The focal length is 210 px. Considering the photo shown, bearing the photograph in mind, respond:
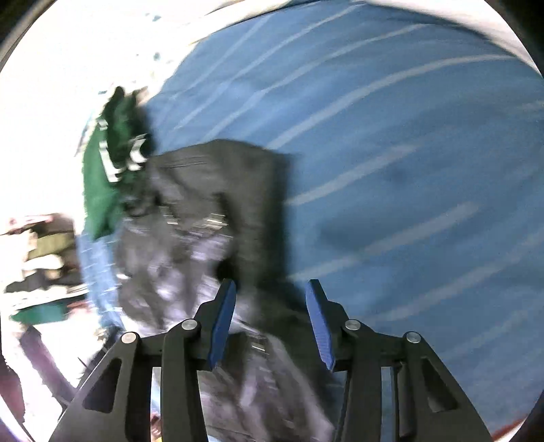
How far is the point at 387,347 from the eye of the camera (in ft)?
0.203

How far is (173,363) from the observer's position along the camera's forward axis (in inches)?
2.11

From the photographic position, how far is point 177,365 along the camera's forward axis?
0.174ft

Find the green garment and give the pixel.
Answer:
[102,184]

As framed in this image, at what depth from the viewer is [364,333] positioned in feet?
0.229

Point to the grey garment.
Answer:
[218,218]

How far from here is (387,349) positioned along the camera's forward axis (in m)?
0.061
